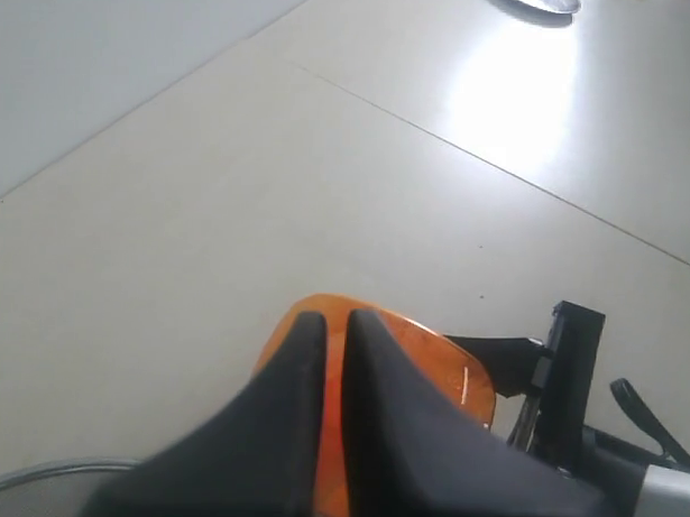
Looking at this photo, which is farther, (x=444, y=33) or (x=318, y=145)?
(x=444, y=33)

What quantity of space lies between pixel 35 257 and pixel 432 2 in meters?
0.64

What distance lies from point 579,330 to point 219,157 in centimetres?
35.5

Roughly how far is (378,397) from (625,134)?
731 millimetres

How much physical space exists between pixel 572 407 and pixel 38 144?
440mm

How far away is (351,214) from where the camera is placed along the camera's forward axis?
1.636ft

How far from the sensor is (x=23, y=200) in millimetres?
418

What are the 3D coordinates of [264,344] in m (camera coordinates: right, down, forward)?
(-0.058, 0.062, 0.401)

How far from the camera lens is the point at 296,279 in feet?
1.45

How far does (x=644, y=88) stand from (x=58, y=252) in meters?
0.78

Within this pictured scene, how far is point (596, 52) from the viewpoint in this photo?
32.32 inches

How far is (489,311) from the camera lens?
47.3 centimetres

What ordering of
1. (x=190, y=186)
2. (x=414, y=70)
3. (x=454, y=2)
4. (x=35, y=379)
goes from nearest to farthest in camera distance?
1. (x=35, y=379)
2. (x=190, y=186)
3. (x=414, y=70)
4. (x=454, y=2)

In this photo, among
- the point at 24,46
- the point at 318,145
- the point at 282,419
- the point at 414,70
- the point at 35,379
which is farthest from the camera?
the point at 414,70

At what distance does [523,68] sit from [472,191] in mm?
278

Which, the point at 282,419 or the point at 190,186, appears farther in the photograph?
the point at 190,186

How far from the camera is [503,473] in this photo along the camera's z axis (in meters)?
0.06

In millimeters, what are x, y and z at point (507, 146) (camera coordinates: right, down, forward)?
(184, -127, 621)

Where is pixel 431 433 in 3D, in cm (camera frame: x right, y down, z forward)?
(1.1, 2.3, 7.3)

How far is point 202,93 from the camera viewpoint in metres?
0.54

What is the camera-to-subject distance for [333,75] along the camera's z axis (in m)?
0.62

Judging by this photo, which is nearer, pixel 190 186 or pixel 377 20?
pixel 190 186

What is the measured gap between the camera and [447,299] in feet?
1.54
